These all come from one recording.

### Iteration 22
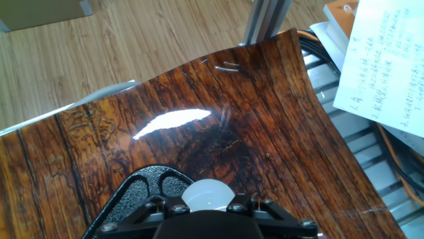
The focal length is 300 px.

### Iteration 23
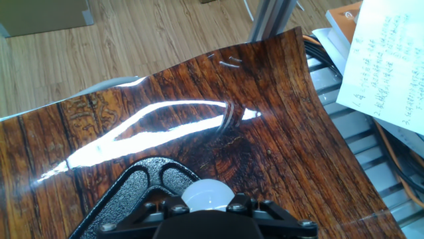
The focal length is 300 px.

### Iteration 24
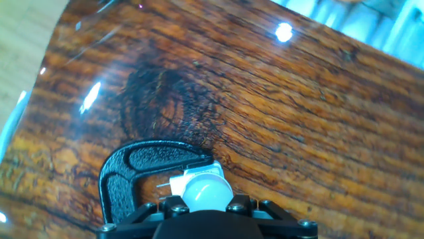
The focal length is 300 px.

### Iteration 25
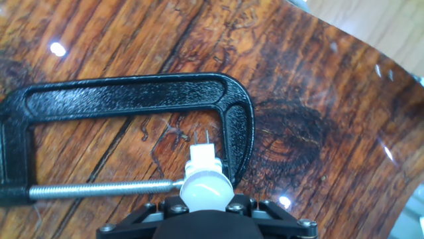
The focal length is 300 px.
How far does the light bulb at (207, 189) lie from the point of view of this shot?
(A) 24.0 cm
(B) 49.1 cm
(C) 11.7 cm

A

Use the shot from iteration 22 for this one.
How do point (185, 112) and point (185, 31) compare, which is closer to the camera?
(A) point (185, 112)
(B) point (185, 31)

A

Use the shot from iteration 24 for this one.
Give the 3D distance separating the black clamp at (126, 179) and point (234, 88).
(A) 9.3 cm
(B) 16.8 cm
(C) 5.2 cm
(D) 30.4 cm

B

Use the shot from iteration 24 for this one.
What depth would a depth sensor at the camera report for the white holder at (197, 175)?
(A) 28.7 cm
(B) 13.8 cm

A

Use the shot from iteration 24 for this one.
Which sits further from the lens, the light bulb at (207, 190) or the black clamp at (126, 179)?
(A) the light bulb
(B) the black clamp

B

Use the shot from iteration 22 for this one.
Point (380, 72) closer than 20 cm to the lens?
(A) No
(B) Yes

A

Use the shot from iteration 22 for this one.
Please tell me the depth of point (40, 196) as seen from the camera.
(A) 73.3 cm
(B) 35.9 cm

B

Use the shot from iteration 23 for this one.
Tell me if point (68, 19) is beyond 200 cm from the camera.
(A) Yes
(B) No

B

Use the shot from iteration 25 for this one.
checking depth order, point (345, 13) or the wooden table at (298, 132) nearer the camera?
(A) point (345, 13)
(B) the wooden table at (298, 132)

B

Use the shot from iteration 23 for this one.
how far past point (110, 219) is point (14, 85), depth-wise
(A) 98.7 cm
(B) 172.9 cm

A

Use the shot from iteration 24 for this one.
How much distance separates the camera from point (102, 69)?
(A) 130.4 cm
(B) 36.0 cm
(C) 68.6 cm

B

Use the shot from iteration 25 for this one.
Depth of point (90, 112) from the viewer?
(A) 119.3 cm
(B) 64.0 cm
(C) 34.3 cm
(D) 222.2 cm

C

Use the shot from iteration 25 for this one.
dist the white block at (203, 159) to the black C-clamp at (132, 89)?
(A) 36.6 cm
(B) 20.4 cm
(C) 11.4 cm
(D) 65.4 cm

C

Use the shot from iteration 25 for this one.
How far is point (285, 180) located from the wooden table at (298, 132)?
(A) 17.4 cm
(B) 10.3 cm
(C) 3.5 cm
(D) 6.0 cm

D

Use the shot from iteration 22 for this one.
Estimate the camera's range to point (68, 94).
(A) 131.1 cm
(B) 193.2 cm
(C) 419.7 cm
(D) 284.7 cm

A

